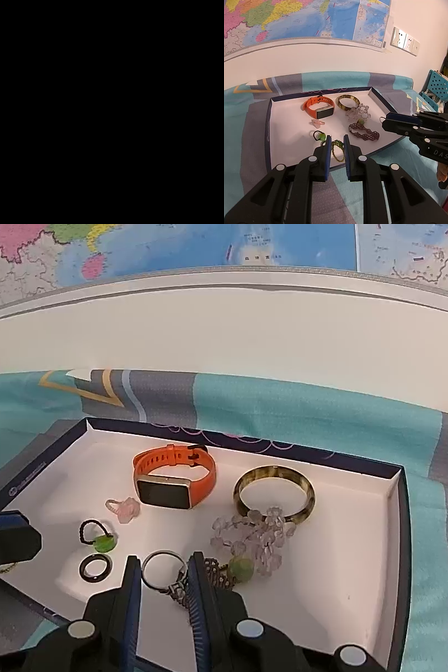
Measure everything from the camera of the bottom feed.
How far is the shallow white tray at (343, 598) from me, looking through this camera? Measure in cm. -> 18.3 cm.
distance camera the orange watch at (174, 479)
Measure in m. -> Around 0.242 m.
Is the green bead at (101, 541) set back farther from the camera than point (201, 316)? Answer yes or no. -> no
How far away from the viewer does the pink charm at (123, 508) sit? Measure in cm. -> It's 24.0 cm away.
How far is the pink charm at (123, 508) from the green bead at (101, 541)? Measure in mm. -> Just about 33 mm.
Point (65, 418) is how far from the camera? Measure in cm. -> 40.1 cm.
